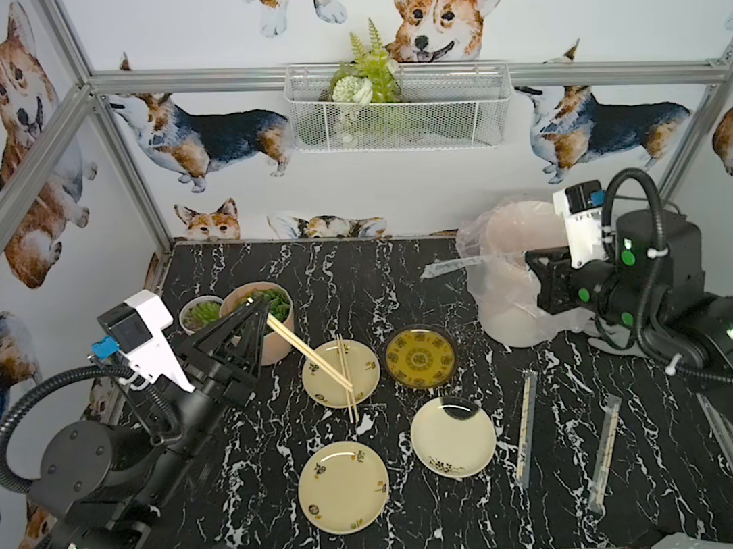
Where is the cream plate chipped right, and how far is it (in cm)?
(468, 443), 89.7 cm
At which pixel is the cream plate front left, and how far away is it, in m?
(342, 483), 0.857 m
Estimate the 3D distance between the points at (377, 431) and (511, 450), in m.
0.244
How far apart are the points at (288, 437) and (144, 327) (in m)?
0.562
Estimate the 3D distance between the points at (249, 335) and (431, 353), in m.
0.579
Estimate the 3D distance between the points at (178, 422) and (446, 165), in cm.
85.2
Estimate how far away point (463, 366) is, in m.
1.017
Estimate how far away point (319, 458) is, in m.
0.884
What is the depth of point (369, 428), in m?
0.933
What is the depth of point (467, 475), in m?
0.868
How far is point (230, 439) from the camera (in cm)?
92.3
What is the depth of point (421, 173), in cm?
115.8
